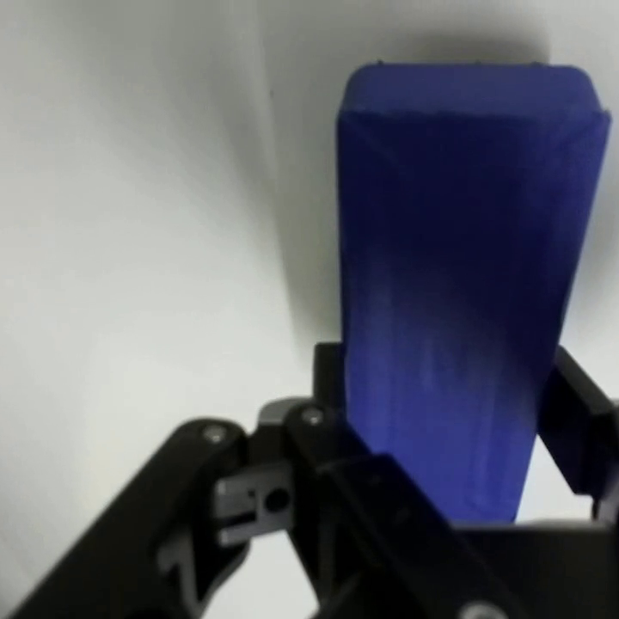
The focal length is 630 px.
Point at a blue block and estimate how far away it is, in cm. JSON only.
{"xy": [463, 284], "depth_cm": 14.1}
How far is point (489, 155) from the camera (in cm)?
12.5
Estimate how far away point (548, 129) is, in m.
0.121
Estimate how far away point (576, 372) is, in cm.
14.5
